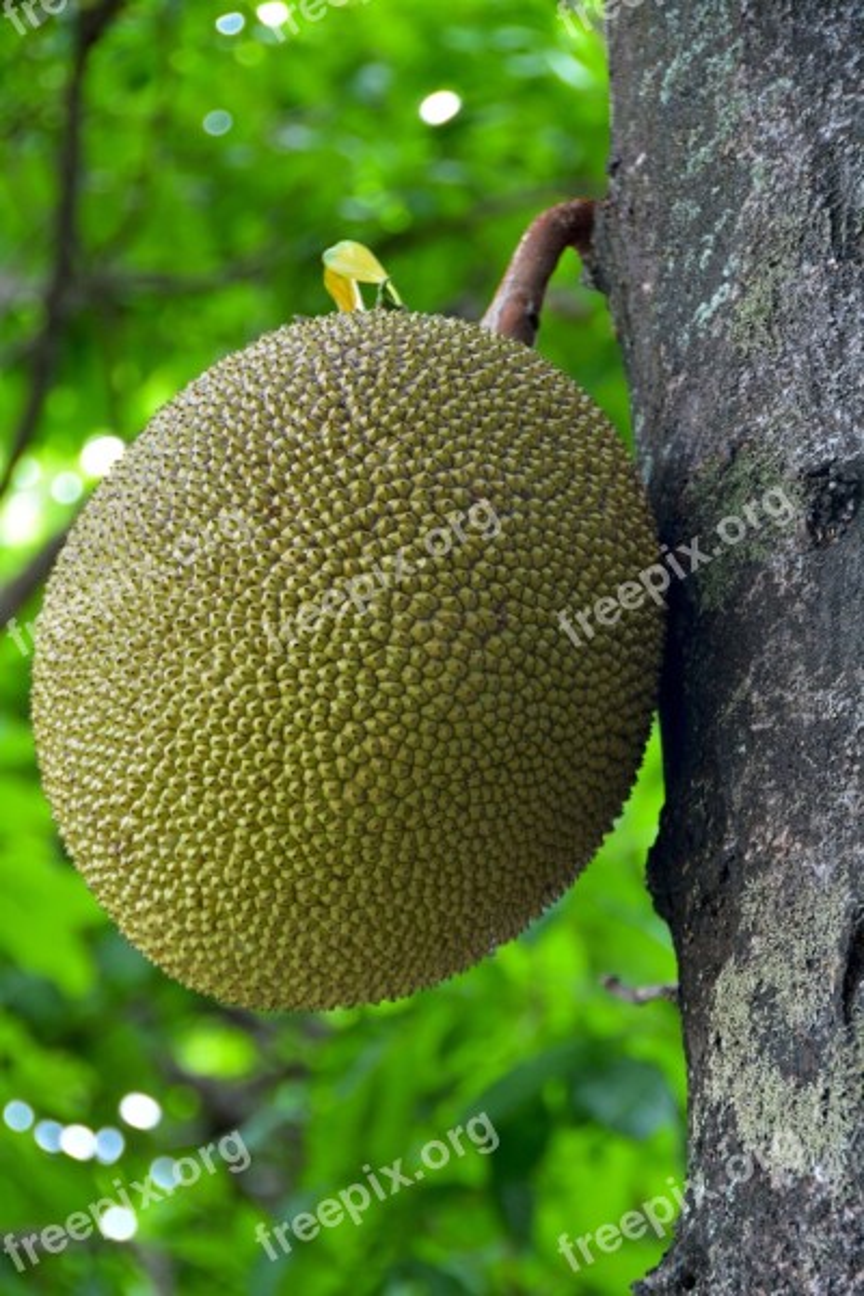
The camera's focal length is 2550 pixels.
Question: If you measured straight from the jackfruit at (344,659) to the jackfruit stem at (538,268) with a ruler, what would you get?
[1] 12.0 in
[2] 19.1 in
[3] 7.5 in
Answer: 1

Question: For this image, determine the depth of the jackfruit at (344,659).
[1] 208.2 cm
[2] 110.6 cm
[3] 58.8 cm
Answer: 2

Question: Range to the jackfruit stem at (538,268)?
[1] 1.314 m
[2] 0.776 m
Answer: 1

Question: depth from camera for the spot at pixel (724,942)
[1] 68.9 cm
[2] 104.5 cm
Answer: 2

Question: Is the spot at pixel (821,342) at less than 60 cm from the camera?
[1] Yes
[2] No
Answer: 2

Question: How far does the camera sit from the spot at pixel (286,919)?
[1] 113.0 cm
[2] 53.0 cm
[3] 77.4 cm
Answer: 1

